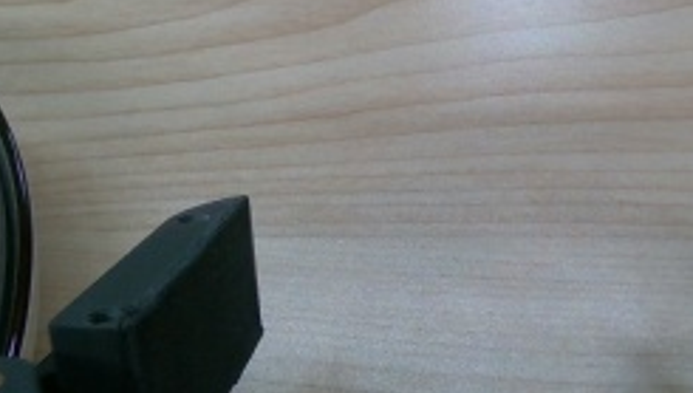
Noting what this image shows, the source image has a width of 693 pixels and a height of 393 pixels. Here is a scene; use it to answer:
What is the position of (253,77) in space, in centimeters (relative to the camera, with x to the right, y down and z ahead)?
(-2.3, -3.1, 16.4)

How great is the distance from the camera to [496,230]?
0.427 ft

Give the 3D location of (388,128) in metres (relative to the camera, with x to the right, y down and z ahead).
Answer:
(0.011, -0.016, 0.149)

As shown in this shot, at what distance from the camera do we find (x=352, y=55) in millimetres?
163

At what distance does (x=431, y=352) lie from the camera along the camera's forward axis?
4.69 inches

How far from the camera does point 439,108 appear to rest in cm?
15.0

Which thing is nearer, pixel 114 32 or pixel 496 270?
pixel 496 270

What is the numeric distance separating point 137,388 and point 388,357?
0.203 ft

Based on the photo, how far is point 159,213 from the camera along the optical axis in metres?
0.15

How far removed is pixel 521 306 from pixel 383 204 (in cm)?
3.8

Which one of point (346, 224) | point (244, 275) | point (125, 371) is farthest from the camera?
point (346, 224)

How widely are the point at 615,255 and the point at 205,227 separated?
0.08m

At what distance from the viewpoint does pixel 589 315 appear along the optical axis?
117mm

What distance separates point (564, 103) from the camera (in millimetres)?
145

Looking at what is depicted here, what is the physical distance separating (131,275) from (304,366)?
0.06 meters

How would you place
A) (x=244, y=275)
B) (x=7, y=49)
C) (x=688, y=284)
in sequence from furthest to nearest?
1. (x=7, y=49)
2. (x=688, y=284)
3. (x=244, y=275)

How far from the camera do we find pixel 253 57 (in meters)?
0.17

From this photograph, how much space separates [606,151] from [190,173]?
0.10 m

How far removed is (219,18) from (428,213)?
0.09 m

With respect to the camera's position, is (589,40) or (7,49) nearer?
(589,40)

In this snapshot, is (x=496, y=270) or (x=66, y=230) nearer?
(x=496, y=270)

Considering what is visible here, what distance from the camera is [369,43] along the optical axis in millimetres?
164

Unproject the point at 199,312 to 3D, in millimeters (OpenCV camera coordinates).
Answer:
(-17, 14, 79)
